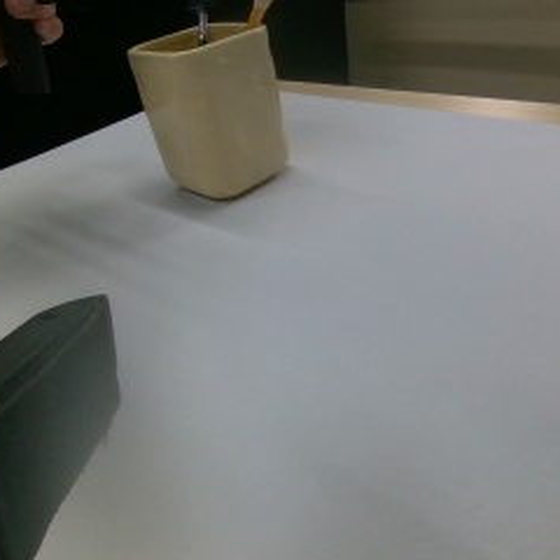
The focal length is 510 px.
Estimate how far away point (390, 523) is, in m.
0.17
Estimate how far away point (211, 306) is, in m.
0.28
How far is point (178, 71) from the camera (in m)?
0.33
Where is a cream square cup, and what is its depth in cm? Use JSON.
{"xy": [208, 87], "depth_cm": 33.6}
